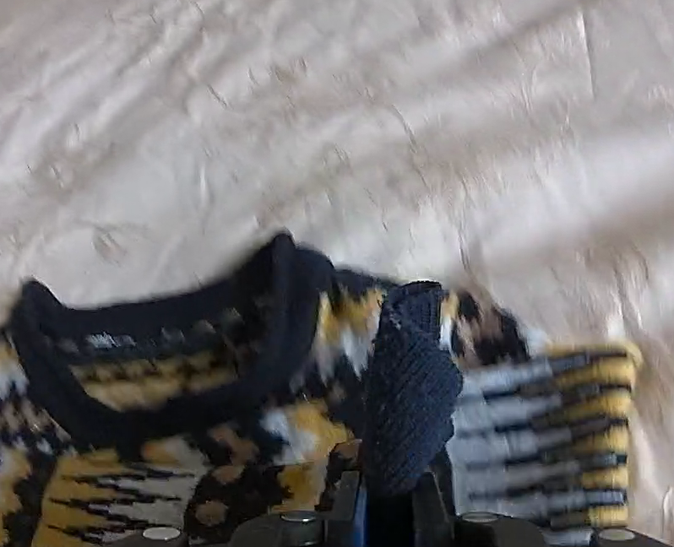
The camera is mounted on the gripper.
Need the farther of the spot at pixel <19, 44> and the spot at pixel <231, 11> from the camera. the spot at pixel <19, 44>
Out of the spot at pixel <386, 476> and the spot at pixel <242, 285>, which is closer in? the spot at pixel <386, 476>
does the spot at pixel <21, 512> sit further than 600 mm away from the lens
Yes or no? no
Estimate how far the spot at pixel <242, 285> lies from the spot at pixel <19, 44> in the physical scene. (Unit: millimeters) 603 mm
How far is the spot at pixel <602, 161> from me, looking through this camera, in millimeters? 274 mm
